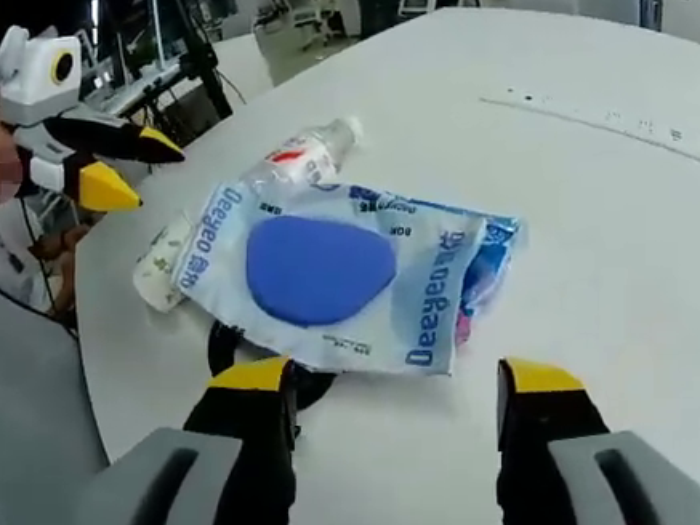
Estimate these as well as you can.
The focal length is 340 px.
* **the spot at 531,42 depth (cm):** 47.2
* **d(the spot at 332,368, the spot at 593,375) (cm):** 15.1
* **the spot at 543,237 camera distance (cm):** 22.0
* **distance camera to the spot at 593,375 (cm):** 15.0
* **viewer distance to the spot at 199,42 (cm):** 57.2
